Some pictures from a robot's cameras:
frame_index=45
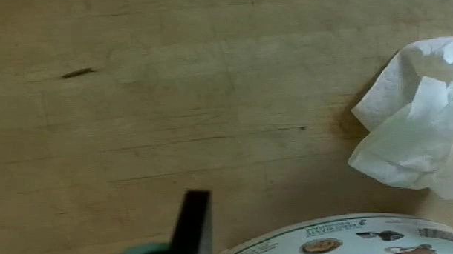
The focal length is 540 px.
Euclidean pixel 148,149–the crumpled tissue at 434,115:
203 millimetres
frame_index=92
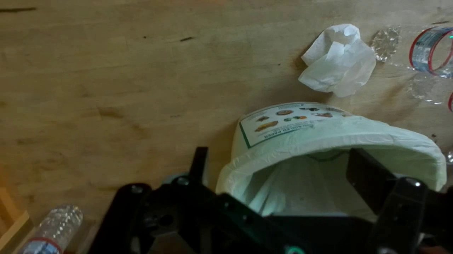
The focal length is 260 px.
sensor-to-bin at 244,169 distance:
297 millimetres
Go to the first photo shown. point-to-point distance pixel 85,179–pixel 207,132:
92 millimetres
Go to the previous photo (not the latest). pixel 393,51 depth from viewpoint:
399 millimetres
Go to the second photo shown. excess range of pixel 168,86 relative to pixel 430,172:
132 millimetres
